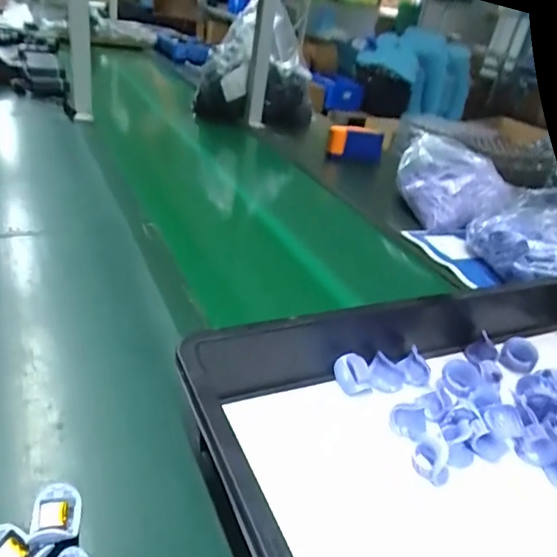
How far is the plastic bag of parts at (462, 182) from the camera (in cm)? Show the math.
Opposite edges: (422, 132), (478, 215)
Real size ≈ 19.2 cm
Size in pixels = √((478 - 422)² + (215 - 132)²) = 100 px
Focal length ≈ 490 px
Depth = focal length · real size / size in pixels = 490 · 19.2 / 100 = 94.1 cm
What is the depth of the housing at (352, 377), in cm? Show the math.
Opposite edges: (352, 353), (352, 396)
Real size ≈ 4.2 cm
Size in pixels = 396 - 353 = 43 px
Depth = focal length · real size / size in pixels = 490 · 4.2 / 43 = 47.9 cm
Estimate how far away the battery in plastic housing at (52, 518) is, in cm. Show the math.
Opposite edges: (55, 483), (55, 543)
Real size ≈ 4.1 cm
Size in pixels = 543 - 483 = 60 px
Depth = focal length · real size / size in pixels = 490 · 4.1 / 60 = 33.5 cm
